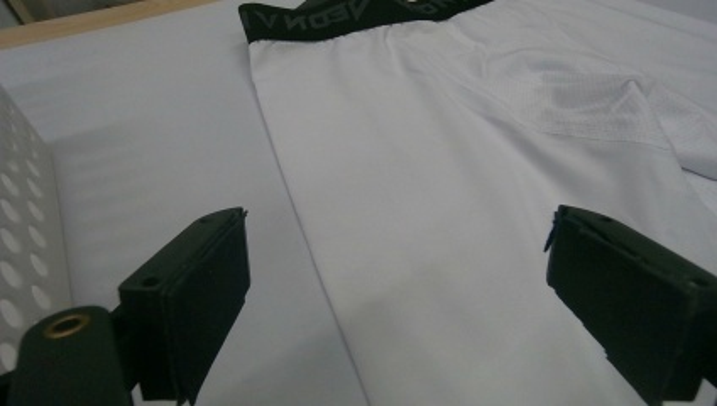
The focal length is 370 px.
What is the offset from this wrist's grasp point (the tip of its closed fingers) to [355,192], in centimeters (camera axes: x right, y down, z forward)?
(-1.1, -1.3, 7.7)

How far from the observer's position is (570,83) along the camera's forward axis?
25.5cm

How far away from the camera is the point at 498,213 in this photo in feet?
0.599

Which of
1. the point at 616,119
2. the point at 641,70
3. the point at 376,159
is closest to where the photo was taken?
the point at 376,159

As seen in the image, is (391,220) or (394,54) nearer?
(391,220)

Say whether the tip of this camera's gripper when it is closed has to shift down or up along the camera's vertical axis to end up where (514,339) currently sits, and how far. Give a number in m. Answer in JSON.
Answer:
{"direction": "down", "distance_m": 0.046}

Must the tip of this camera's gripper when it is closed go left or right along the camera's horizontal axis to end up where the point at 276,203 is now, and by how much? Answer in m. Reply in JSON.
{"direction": "left", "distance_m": 0.051}

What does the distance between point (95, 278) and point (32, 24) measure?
0.332 meters

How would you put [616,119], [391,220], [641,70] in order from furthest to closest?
[641,70] > [616,119] > [391,220]

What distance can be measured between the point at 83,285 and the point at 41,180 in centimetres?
5.8

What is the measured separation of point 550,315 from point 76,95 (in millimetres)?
304

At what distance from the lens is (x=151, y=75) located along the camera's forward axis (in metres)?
0.257

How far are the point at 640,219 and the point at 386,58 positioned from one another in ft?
0.623

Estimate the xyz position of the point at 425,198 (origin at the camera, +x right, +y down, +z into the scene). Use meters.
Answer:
(0.034, -0.002, 0.188)

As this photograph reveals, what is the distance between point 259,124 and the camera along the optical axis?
224 millimetres

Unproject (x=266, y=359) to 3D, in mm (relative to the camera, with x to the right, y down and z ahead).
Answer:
(-35, 59, 138)

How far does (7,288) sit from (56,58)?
0.780 ft

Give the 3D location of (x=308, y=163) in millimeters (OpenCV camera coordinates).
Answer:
(-28, -22, 203)

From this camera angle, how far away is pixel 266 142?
21.3 centimetres

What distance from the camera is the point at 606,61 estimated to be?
273 millimetres

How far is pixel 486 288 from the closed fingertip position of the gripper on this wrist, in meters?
0.069

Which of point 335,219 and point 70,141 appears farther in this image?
point 70,141

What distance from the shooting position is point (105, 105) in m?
0.234

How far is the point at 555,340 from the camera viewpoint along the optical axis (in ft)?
0.471

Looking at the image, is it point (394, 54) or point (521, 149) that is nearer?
point (521, 149)

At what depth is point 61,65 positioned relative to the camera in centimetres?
26.4

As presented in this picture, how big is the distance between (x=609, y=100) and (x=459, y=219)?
0.154 m
